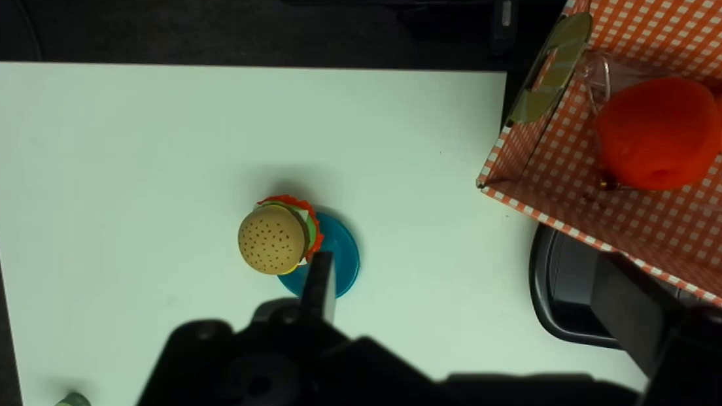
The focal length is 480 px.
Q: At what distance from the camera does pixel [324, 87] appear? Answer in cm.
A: 48
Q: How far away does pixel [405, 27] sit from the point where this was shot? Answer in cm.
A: 124
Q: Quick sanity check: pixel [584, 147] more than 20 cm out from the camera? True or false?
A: true
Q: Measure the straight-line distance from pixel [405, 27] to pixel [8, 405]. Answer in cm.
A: 202
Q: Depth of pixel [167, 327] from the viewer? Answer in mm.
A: 589
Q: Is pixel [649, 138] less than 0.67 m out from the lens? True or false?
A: true
